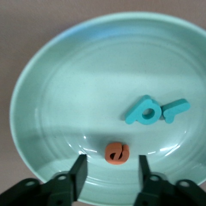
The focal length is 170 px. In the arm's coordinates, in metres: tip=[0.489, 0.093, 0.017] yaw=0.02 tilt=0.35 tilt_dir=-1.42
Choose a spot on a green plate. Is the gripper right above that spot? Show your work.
Green plate: pixel (42, 86)
Spot straight below the gripper: (113, 159)
Gap right in the image ≈ -0.052 m
Gap up in the image ≈ 0.081 m
Image right, in the arm's axes = (cos(yaw), sin(yaw)) = (cos(0.02), sin(0.02)) = (1.000, 0.020)
Image up, in the arm's axes = (-sin(yaw), cos(yaw)) = (-0.020, 1.000)
Move = gap right × image right + gap up × image up = -0.052 × (1.000, 0.020) + 0.081 × (-0.020, 1.000) = (-0.054, 0.080) m
New position = tip + move = (0.489, 0.093) + (-0.054, 0.080) = (0.435, 0.173) m
Distance to move = √((-0.054)² + 0.080²) = 0.097 m
Lined up (within 0.02 m)? 0.097 ≥ 0.02, so no
